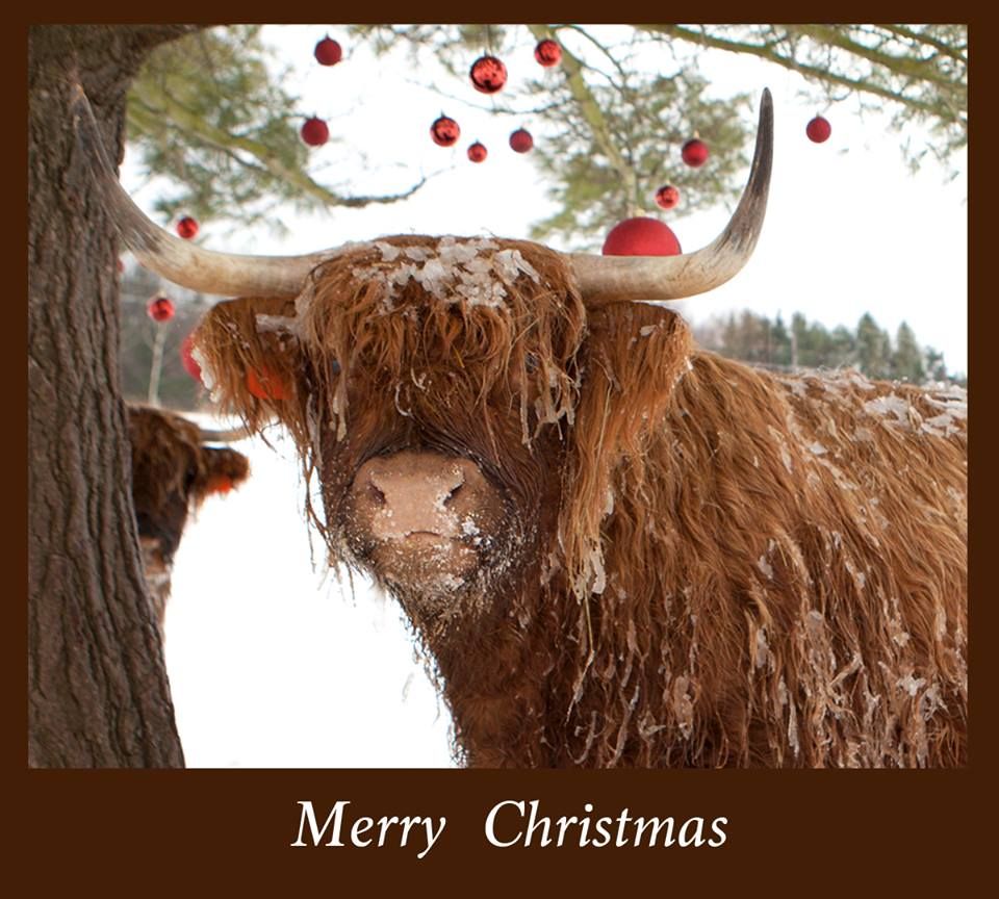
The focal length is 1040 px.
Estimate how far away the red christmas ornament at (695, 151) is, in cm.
282.8
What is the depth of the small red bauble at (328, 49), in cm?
260.7
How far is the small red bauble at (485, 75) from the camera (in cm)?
236.7
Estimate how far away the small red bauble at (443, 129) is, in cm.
259.0
